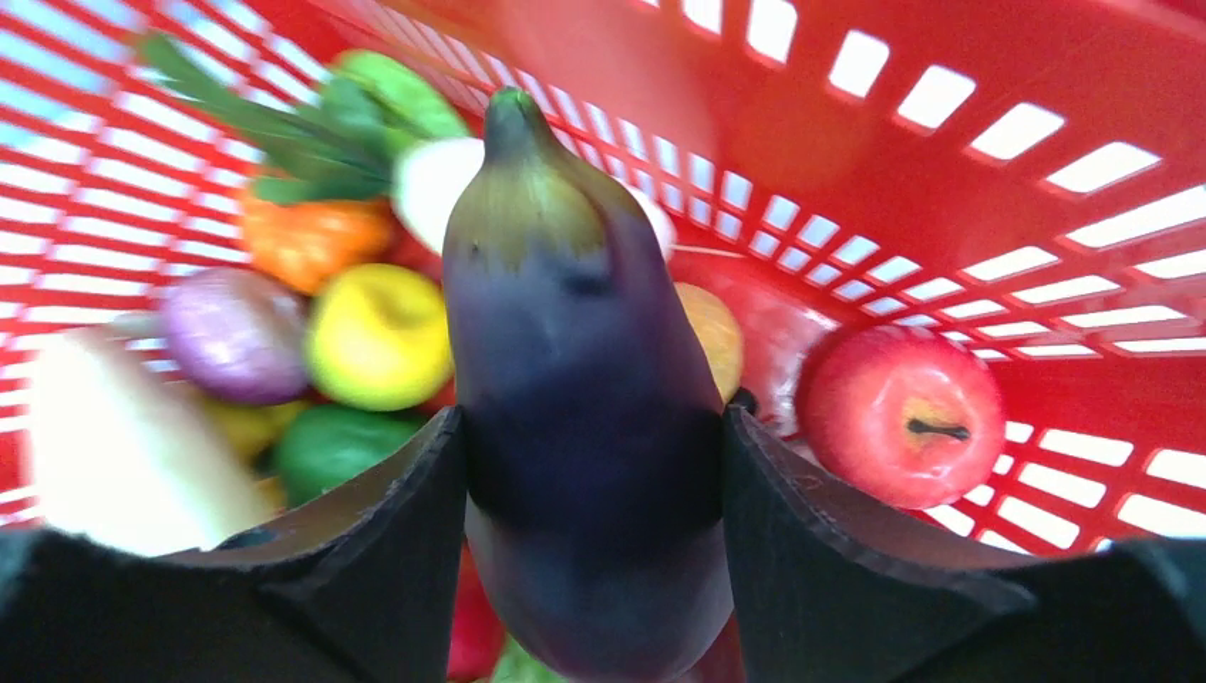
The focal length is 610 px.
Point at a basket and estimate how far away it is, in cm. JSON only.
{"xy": [994, 86], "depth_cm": 10.3}
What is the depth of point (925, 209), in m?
0.159
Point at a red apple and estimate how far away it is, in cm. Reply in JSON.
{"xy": [900, 413], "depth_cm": 23.2}
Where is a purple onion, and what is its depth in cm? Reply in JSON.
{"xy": [235, 335], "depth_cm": 27.7}
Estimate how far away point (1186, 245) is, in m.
0.115
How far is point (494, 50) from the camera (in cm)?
22.2
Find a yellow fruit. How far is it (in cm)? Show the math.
Location: (377, 335)
Opposite edges: (369, 263), (385, 410)
Apparent size = sqrt((385 - 369)^2 + (410 - 263)^2) = 148 px
Real size: about 7.3 cm
Distance from the camera = focal length * real size / apparent size = 610 * 7.3 / 148 = 30.1 cm
